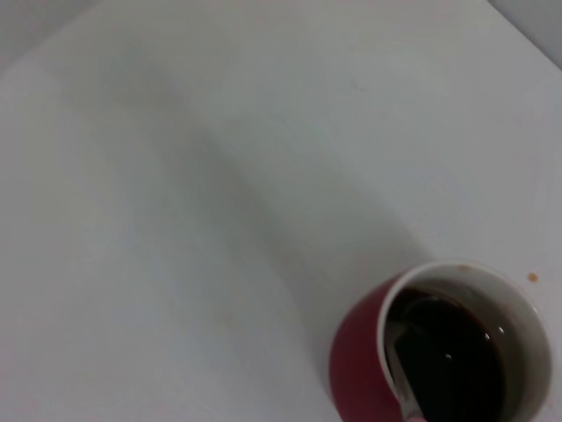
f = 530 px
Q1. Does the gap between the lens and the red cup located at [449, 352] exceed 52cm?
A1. no

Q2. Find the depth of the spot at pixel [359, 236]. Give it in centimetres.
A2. 33.5

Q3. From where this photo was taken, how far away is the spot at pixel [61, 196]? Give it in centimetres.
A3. 31.9

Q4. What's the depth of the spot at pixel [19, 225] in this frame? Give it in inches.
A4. 12.1

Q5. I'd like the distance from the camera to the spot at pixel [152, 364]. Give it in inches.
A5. 11.2

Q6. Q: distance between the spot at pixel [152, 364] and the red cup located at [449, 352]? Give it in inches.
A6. 6.3

